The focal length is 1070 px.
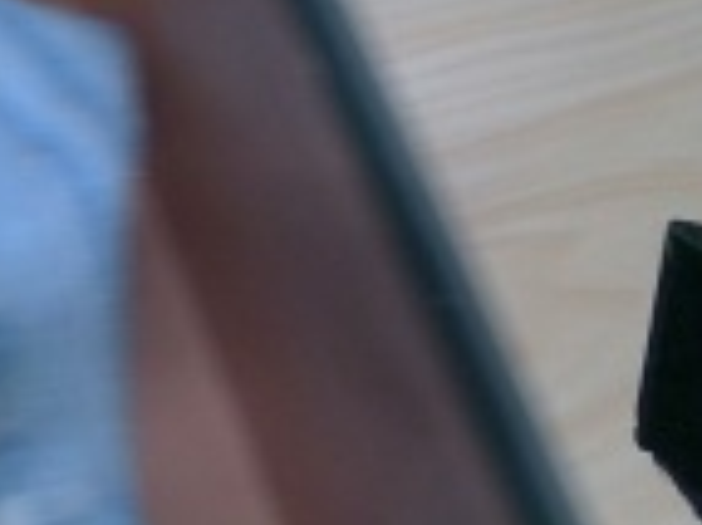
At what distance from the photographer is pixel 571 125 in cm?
29.7

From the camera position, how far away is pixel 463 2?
29.6cm

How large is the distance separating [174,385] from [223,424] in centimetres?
1.4

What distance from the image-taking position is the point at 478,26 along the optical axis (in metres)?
0.30

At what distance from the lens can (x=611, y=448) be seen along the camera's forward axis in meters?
0.27

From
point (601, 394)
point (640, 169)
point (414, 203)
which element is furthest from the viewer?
point (640, 169)

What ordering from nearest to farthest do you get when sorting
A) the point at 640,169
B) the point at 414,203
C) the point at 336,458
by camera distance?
the point at 414,203 → the point at 336,458 → the point at 640,169

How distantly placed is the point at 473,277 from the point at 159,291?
0.305 feet

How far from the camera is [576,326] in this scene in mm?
277

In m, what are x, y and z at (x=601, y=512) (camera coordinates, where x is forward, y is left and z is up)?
(0.262, -0.057, -0.058)

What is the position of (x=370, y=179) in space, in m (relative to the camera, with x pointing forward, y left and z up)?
(0.168, -0.002, 0.013)

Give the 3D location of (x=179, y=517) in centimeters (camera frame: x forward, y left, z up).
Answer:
(22.0, 3.6, -5.3)

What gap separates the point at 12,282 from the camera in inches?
6.40

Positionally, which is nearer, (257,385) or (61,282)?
(61,282)

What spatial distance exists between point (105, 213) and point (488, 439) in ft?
0.25

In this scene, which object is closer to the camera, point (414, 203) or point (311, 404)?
point (414, 203)

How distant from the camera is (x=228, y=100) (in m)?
0.20

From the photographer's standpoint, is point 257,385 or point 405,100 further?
point 405,100

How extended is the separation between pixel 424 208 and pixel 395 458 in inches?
1.75

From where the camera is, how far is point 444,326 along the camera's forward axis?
0.16 m

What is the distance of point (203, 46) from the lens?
203 mm

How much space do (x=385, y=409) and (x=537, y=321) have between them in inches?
3.97
